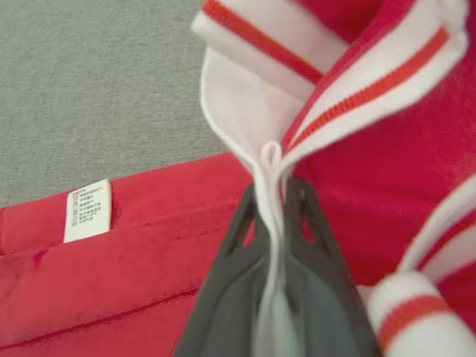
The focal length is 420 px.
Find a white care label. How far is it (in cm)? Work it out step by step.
Location: (91, 200)
Edge pixels: (87, 186), (87, 237)
Apparent size = 237 − 186 = 51 px
Physical size ≈ 2.9 cm
Distance from the camera = focal length × physical size ÷ apparent size = 420 × 2.9 ÷ 51 = 23.9 cm
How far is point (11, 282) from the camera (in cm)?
22.1
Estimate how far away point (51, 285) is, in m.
0.214
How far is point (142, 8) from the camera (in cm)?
29.5
